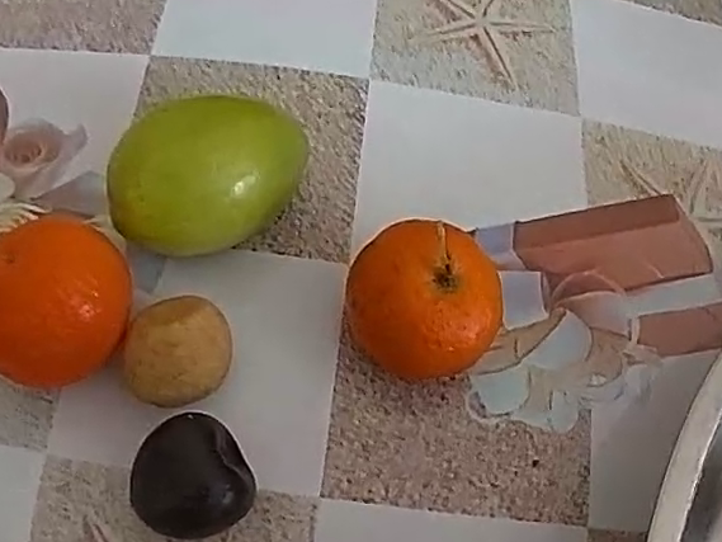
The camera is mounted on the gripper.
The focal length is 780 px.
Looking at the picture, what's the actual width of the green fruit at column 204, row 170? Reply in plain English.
That'd be about 5.0 cm.
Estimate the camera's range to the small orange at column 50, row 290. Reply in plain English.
Depth: 16.3 cm.
